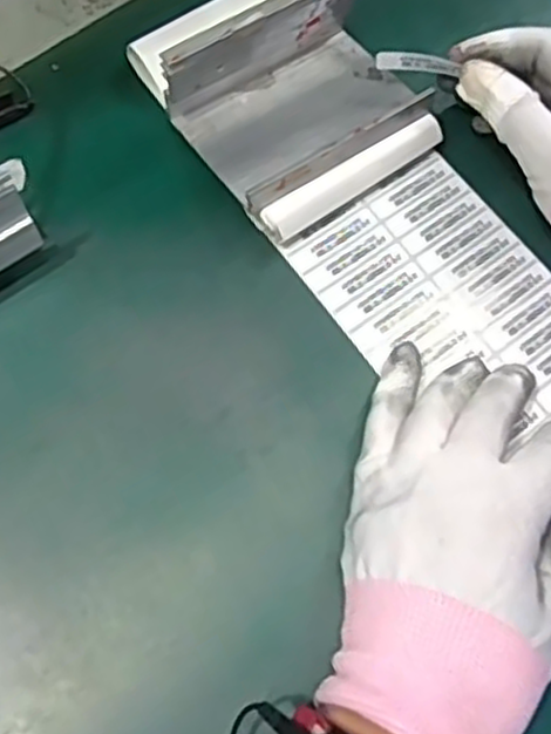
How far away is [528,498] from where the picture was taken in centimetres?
33.2

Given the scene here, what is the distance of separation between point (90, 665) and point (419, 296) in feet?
0.710

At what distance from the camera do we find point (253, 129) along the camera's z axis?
421mm

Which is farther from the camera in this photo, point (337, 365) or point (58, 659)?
point (337, 365)

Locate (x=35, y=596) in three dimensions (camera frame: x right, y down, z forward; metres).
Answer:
(-0.099, 0.092, 0.364)

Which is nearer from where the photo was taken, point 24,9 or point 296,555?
point 296,555

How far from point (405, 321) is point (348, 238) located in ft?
0.164

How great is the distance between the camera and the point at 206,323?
40.0 cm

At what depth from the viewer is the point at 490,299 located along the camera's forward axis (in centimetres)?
41.6

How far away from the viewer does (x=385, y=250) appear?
16.53 inches

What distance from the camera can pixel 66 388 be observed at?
1.277 feet

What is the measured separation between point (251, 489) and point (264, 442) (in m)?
0.021

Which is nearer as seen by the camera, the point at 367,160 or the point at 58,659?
the point at 58,659

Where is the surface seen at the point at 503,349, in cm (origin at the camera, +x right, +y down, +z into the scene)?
(10.7, -0.9, 40.8)

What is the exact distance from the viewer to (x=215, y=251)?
1.344 feet

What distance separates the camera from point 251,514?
1.246 ft

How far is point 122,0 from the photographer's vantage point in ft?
1.494

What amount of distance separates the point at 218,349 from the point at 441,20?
0.238 metres

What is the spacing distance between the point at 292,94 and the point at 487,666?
0.278m

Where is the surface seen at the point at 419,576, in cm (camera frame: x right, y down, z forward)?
(5.2, 7.4, 32.6)

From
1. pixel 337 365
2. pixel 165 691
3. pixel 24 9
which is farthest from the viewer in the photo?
pixel 24 9

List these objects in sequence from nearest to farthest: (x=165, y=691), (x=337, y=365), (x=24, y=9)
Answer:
(x=165, y=691), (x=337, y=365), (x=24, y=9)

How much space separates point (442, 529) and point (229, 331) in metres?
0.134
